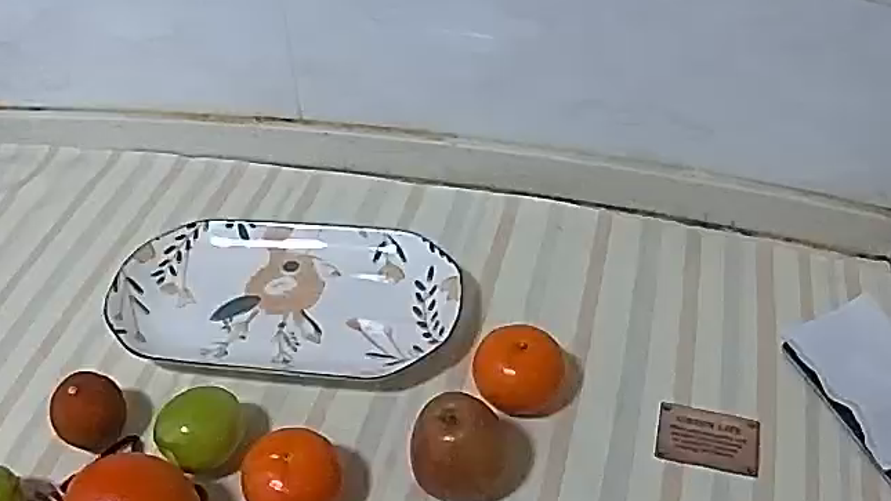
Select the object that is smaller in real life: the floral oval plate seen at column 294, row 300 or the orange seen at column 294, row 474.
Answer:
orange
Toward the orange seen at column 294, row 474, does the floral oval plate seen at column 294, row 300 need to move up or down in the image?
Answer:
down
